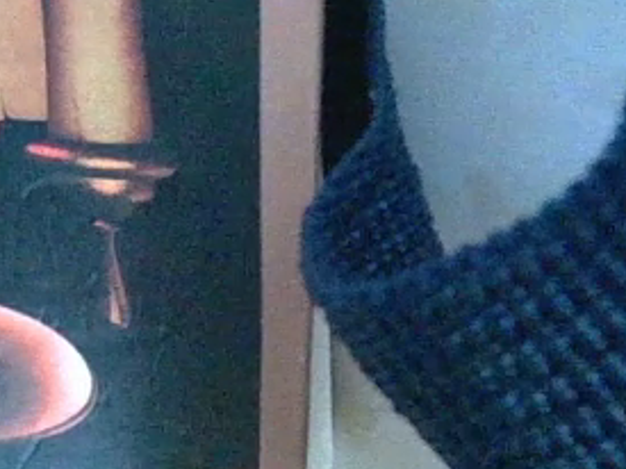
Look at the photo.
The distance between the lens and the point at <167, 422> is 9 cm.
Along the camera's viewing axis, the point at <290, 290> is 8 cm out.
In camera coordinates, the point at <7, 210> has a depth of 9 cm.
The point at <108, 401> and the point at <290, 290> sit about 3 cm from each other.
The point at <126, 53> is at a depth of 9 cm.
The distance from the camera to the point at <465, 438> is 7 cm.
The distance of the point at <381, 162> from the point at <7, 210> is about 4 cm.
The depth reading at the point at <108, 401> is 10 cm.
